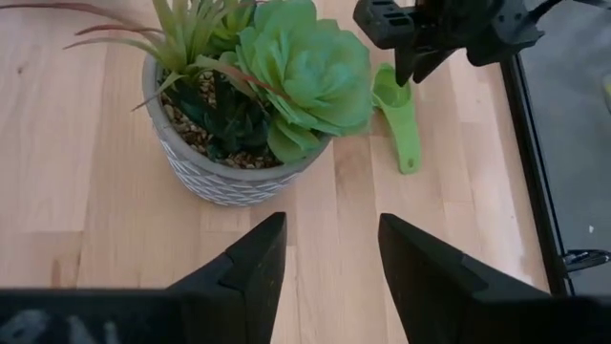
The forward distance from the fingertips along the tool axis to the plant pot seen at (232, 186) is 3.6 inches.
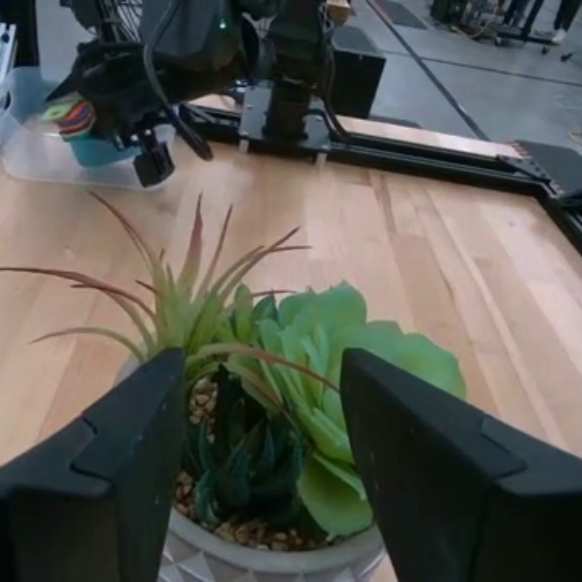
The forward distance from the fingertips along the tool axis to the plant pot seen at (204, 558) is 1.3 inches.
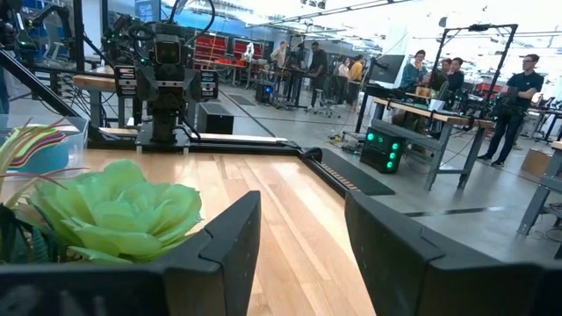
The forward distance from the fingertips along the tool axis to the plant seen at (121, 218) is 1.3 inches.
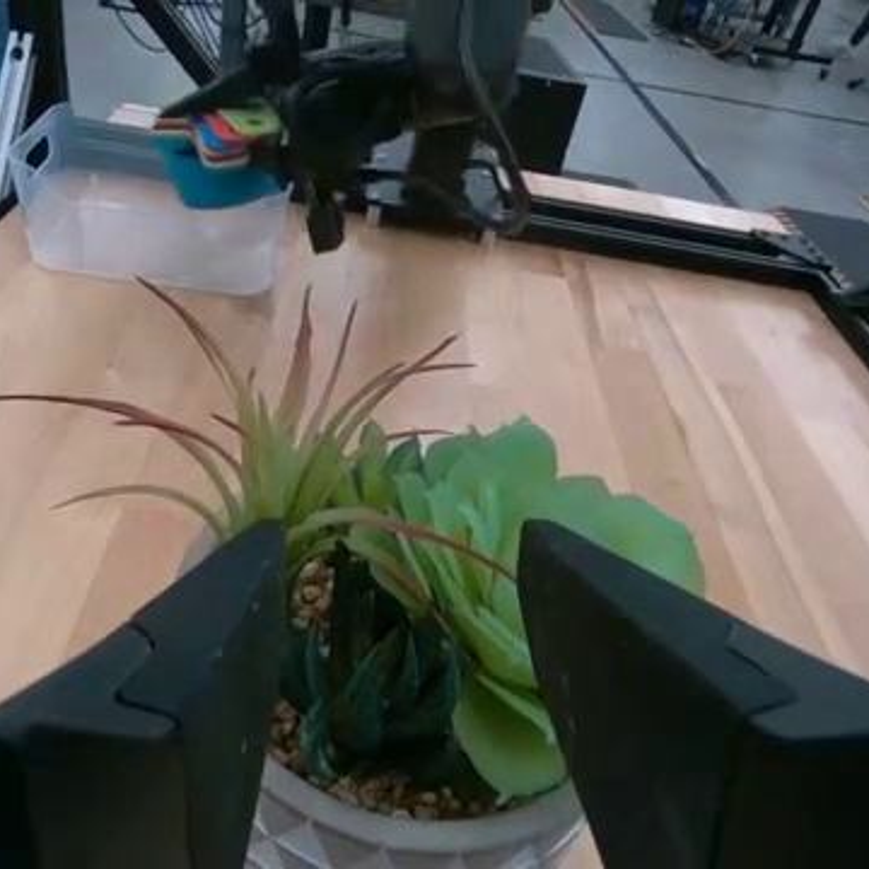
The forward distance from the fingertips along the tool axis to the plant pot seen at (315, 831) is 1.3 inches.
